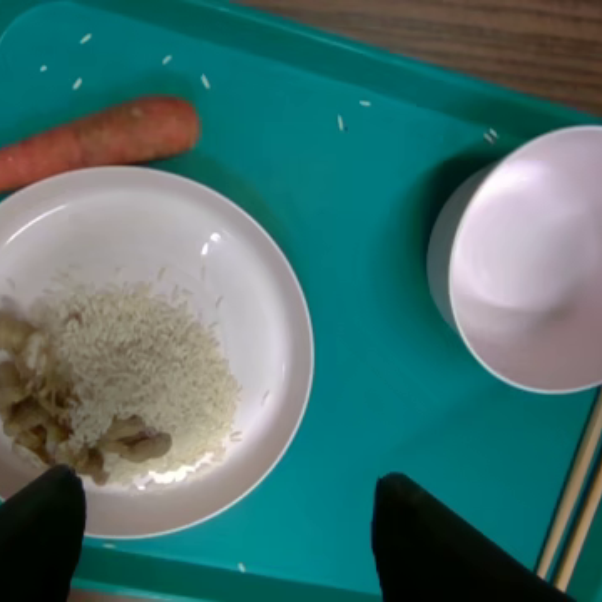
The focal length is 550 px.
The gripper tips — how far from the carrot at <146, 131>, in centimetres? 18.2
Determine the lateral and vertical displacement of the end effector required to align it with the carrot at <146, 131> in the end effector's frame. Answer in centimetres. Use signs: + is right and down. -3.6, -3.5
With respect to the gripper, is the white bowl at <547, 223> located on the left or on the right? right
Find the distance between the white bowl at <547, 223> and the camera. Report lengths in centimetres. 28.7
